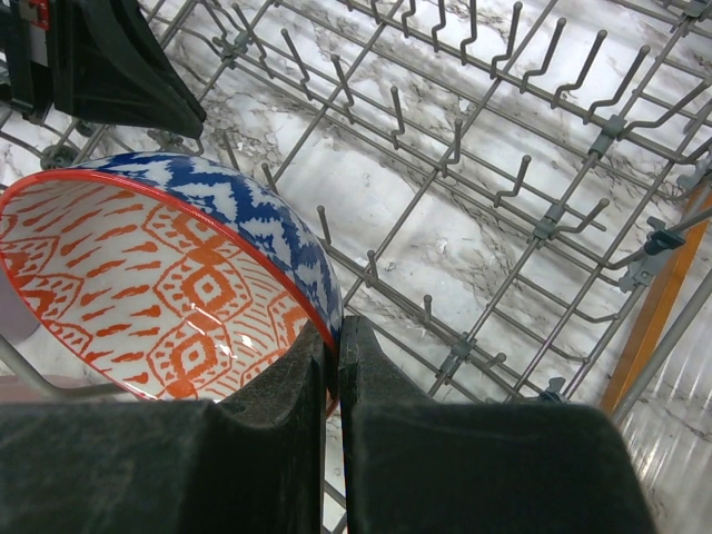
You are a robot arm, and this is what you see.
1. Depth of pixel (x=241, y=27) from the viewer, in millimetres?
431 millimetres
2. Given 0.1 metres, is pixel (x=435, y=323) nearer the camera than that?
No
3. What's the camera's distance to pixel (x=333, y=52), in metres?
0.405 metres
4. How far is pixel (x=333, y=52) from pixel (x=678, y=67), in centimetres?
28.3 centimetres
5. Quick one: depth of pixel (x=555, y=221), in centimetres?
32.9 centimetres
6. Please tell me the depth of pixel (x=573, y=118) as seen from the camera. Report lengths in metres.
0.346 metres
